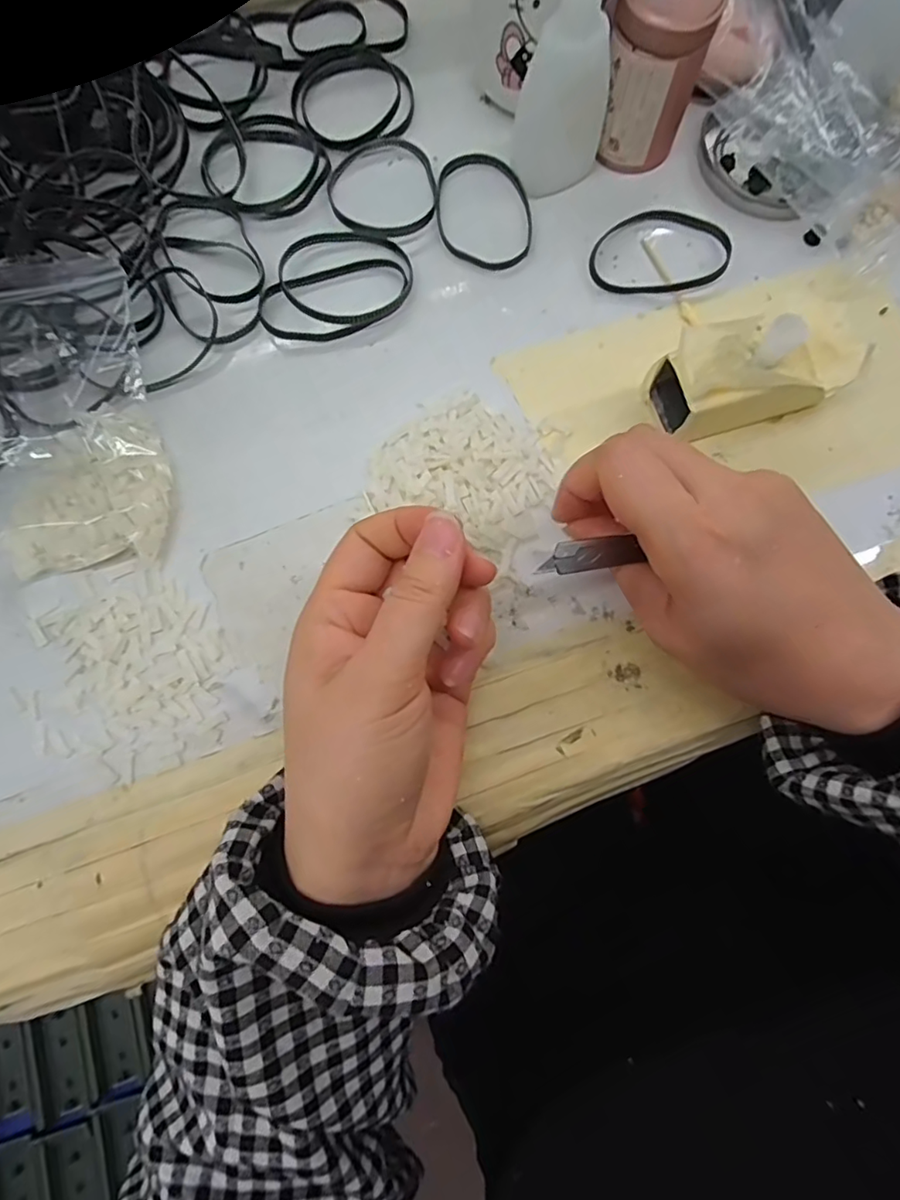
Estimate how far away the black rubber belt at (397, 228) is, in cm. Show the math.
Edges: (326, 188), (437, 188)
True size ≈ 5.7 cm
Apparent size = 437 - 326 = 111 px
Focal length ≈ 560 px
Distance = focal length × true size / apparent size = 560 × 5.7 / 111 = 28.8 cm
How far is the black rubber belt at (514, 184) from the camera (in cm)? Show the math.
Edges: (483, 152), (483, 270)
True size ≈ 6.0 cm
Apparent size = 270 - 152 = 118 px
Distance = focal length × true size / apparent size = 560 × 6.0 / 118 = 28.5 cm
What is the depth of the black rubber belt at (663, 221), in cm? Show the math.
Edges: (589, 256), (732, 252)
True size ≈ 7.2 cm
Apparent size = √((732 - 589)² + (256 - 252)²) = 143 px
Distance = focal length × true size / apparent size = 560 × 7.2 / 143 = 28.2 cm
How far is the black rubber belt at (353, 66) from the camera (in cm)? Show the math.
Edges: (290, 100), (414, 100)
True size ≈ 6.6 cm
Apparent size = 414 - 290 = 124 px
Distance = focal length × true size / apparent size = 560 × 6.6 / 124 = 29.8 cm
